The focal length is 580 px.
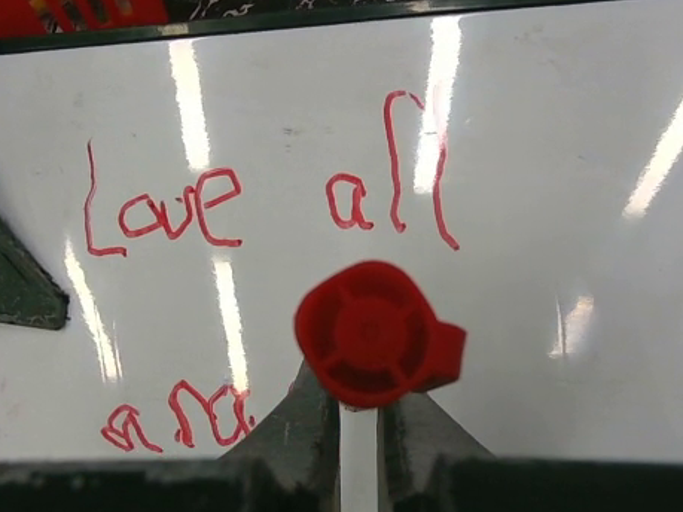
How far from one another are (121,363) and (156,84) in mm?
122

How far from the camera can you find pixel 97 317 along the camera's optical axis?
0.261 meters

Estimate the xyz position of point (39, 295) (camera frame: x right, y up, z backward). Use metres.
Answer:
(-0.125, -0.017, -0.245)

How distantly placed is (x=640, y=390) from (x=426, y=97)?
14.7 cm

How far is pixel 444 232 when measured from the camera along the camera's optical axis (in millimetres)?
237

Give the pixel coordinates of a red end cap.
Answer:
(372, 334)

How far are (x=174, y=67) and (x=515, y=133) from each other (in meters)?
0.142

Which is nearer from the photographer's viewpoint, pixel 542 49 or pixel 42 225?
pixel 542 49

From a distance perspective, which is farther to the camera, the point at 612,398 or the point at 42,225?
the point at 42,225

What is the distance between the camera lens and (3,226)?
241mm

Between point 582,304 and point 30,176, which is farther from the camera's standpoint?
point 30,176

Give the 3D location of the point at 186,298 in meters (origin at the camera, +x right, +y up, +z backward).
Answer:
(-0.067, -0.019, -0.255)

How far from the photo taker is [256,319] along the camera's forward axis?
0.250 metres

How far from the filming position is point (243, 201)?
0.814ft

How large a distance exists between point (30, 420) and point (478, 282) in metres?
0.213

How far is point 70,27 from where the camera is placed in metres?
0.369

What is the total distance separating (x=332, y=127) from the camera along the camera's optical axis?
0.242 m

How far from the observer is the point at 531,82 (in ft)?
0.753
